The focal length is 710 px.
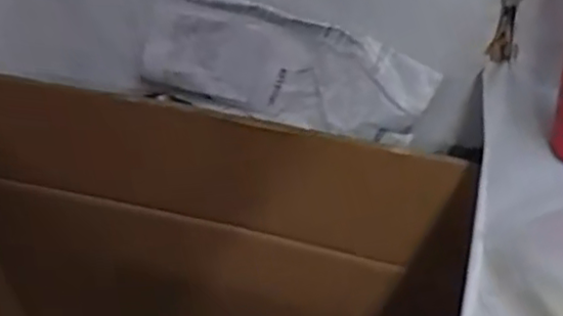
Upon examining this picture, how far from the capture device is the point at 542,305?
1.424ft

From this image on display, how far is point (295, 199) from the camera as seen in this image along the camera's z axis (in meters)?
0.702

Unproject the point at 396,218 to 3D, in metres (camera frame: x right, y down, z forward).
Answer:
(0.110, 0.057, 0.667)

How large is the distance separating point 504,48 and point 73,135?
44.3 cm

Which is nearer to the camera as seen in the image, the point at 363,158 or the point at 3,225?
the point at 363,158

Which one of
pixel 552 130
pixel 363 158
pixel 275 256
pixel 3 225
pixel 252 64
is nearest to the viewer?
pixel 552 130

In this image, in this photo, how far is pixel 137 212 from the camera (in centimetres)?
79.5

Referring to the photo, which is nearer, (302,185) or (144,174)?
(302,185)

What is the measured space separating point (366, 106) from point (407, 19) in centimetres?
9.3

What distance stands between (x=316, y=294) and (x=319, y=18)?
0.995ft

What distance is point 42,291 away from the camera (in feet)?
2.988

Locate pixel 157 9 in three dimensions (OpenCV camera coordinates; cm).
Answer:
(-11.3, -13.5, 65.3)

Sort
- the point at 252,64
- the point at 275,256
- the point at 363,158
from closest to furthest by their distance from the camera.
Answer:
the point at 363,158, the point at 252,64, the point at 275,256

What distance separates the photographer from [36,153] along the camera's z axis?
0.786 m

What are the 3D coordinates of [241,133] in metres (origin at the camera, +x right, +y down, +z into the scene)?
(-0.037, -0.022, 0.650)

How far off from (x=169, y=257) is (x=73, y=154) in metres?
0.160

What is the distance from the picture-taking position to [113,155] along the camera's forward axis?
75.2cm

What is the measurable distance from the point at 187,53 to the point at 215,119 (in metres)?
0.071

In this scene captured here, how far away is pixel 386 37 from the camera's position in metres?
0.662

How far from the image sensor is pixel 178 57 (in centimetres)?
67.4

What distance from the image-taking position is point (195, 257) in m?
0.814

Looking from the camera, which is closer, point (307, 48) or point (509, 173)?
point (509, 173)

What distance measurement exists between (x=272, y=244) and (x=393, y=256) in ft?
0.438
